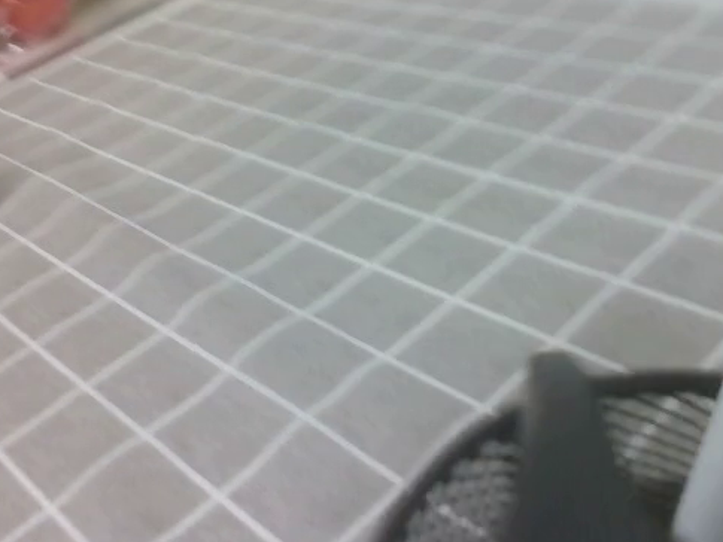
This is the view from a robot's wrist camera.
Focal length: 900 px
Query: Where along the depth axis is the surface at (x=597, y=481), counting from the camera?
1: 4.2 centimetres
2: 8.3 centimetres
Result: 2
Query: Where along the depth axis is the surface at (x=160, y=480), counting from the camera?
1: 30.1 centimetres
2: 47.7 centimetres
3: 19.0 centimetres
4: 12.0 centimetres
Result: 1
Query: Where along the depth axis is the surface at (x=650, y=305), counting from the camera?
1: 3.0 centimetres
2: 14.3 centimetres
3: 31.0 centimetres
4: 6.6 centimetres
Result: 3
Query: Where along the depth axis is the surface at (x=684, y=285), counting from the camera?
1: 31.4 centimetres
2: 59.6 centimetres
3: 113.2 centimetres
4: 215.0 centimetres
Result: 1
Query: Where along the depth axis is the surface at (x=673, y=303), counting from the camera?
1: 52.4 centimetres
2: 30.8 centimetres
Result: 2
Query: Where along the depth axis is the surface at (x=622, y=505), counting from the camera?
1: 8.0 centimetres
2: 2.0 centimetres
3: 16.1 centimetres
4: 4.0 centimetres
Result: 1
